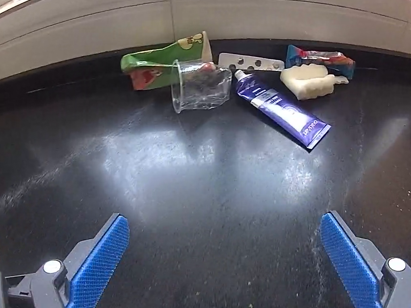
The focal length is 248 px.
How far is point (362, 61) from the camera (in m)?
0.404
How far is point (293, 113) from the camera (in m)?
0.309
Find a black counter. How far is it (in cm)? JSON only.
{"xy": [221, 191], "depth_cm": 25.6}
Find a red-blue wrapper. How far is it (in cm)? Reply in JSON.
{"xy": [322, 59], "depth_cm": 35.2}
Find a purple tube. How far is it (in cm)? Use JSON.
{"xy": [278, 104], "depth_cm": 31.7}
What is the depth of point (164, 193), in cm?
25.2
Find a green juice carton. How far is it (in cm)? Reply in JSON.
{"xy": [165, 64], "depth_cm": 33.5}
